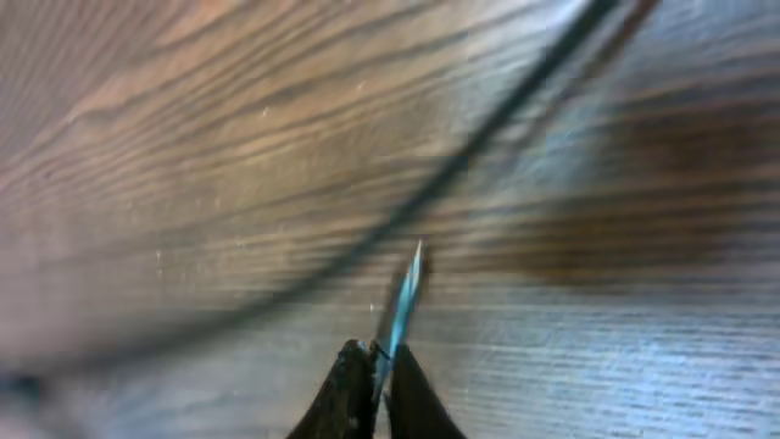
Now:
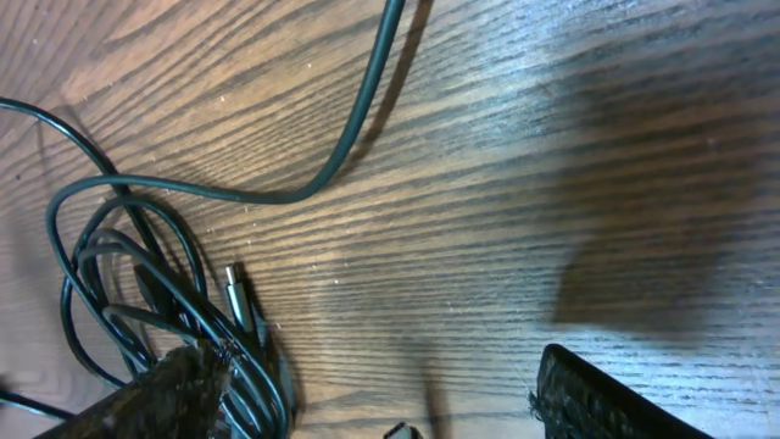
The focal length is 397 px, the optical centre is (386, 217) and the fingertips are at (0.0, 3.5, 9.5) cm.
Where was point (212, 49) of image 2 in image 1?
[258, 62]
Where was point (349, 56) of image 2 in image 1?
[403, 80]
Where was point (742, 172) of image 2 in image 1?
out of view
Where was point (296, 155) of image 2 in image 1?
[338, 177]
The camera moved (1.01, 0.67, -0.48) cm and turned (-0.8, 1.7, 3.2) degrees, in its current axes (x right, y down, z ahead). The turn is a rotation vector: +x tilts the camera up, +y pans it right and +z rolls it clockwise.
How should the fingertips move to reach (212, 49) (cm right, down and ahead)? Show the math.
Match in image 1: (258, 62)
Lens distortion: small
Without the rotation = (258, 62) rotated by (0.8, -1.7, -3.2) degrees = (235, 62)
Parallax in x = 235 - 212 = 23 px
Pixels from centre = 235 - 386 = -151 px
Depth = (focal length * move right - pixels from centre * move ahead) / parallax = (397 * 1.01 - (-151) * (-0.48)) / 23 = (400.97 - 72.48) / 23 = 328.49 / 23 = 14.3 cm
Right of the camera = (x - centre x) * depth / focal length = (212 - 386) * 14.3 / 397 = -6.3 cm
Down from the camera = (y - centre y) * depth / focal length = (49 - 217) * 14.3 / 397 = -6.1 cm
From the fingertips = (right, down, depth) - fingertips = (-6.3, -6.1, 14.3) - (0.0, 3.5, 9.5) = (-6.3, -9.6, 4.8) cm
Between the fingers? no
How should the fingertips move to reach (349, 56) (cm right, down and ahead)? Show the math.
Match in image 1: (403, 80)
Lens distortion: small
Without the rotation = (403, 80) rotated by (0.8, -1.7, -3.2) degrees = (383, 73)
Parallax in x = 383 - 349 = 34 px
Pixels from centre = 383 - 386 = -3 px
Depth = (focal length * move right - pixels from centre * move ahead) / parallax = (397 * 1.01 - (-3) * (-0.48)) / 34 = (400.97 - 1.44) / 34 = 399.53 / 34 = 11.8 cm
Right of the camera = (x - centre x) * depth / focal length = (349 - 386) * 11.8 / 397 = -1.1 cm
Down from the camera = (y - centre y) * depth / focal length = (56 - 217) * 11.8 / 397 = -4.8 cm
From the fingertips = (right, down, depth) - fingertips = (-1.1, -4.8, 11.8) - (0.0, 3.5, 9.5) = (-1.1, -8.3, 2.3) cm
Between the fingers? no
